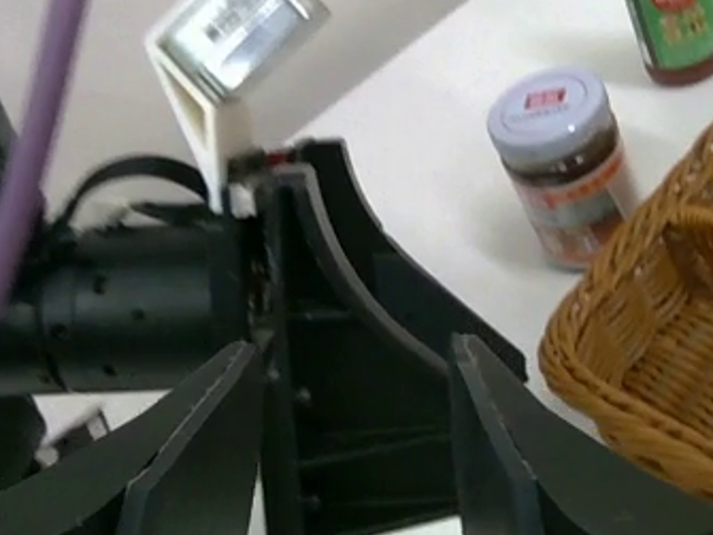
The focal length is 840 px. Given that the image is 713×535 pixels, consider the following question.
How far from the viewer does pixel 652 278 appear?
382 mm

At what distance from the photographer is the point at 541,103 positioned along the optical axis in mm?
419

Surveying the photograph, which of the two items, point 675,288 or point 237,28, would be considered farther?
point 675,288

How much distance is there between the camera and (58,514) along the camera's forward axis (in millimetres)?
75

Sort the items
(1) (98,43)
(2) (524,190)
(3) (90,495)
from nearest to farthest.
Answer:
(3) (90,495) → (2) (524,190) → (1) (98,43)

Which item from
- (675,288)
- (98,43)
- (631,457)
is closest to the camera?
(631,457)

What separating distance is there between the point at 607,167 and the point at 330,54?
41.7 centimetres

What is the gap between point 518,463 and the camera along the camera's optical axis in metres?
0.087

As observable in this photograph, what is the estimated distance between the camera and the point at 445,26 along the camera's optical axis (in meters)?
0.728

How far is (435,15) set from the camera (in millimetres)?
810

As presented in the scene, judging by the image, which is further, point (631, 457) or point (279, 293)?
point (631, 457)

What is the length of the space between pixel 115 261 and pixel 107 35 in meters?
0.471

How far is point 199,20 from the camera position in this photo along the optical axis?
23.4 centimetres

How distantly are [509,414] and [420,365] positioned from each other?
0.408ft

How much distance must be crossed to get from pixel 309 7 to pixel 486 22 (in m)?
0.496

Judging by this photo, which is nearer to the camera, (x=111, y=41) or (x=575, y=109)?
(x=575, y=109)

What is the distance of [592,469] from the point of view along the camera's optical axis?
8.5cm

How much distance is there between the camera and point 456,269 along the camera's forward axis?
508mm

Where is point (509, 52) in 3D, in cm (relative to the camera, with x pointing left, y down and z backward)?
(-12.0, -16.9, -65.0)

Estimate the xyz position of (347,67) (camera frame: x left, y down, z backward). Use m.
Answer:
(0.008, -0.189, -0.788)

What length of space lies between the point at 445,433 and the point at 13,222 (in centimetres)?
12.4

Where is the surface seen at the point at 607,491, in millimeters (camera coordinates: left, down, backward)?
(-24, 21, -78)

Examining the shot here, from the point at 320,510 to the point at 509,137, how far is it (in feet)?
0.792
